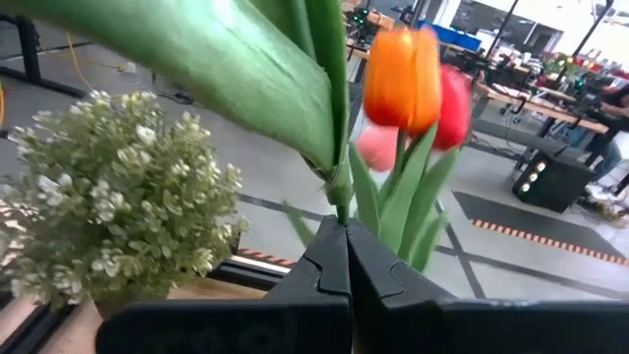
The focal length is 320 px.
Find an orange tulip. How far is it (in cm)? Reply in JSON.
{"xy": [403, 79], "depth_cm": 14.2}
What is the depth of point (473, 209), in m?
2.591
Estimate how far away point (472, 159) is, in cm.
355.3
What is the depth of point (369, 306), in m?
0.069
